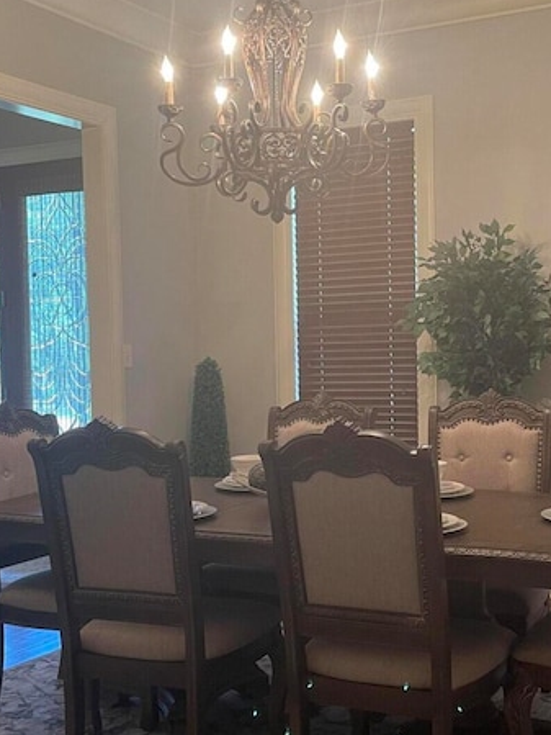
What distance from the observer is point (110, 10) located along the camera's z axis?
17.6ft

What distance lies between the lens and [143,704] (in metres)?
3.55

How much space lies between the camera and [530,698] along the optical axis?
2710 millimetres

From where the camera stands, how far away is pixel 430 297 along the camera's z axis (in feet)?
16.5

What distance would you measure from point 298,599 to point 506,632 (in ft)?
2.08

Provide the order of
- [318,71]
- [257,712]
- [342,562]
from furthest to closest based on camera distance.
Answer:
[318,71], [257,712], [342,562]

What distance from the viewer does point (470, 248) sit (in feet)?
16.8

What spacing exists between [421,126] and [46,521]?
333 cm

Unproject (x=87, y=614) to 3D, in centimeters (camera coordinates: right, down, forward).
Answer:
(-54, 72, 302)

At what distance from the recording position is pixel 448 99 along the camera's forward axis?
5.40 metres

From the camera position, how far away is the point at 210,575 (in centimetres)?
374

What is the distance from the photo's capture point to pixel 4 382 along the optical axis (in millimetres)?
7370

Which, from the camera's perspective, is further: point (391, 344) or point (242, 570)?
point (391, 344)

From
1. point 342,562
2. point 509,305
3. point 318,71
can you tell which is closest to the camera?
point 342,562

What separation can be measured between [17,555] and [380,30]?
3341 mm

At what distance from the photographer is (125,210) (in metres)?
5.56

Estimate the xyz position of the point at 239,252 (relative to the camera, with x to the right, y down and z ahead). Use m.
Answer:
(-0.20, -0.66, 6.02)

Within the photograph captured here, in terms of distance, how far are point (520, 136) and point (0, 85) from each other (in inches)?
99.8

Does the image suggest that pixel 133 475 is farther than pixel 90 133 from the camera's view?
No

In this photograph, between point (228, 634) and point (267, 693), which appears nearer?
point (228, 634)

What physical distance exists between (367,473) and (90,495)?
84 centimetres

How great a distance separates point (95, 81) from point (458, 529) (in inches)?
136

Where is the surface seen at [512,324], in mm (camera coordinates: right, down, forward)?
(1121, -200, 4817)
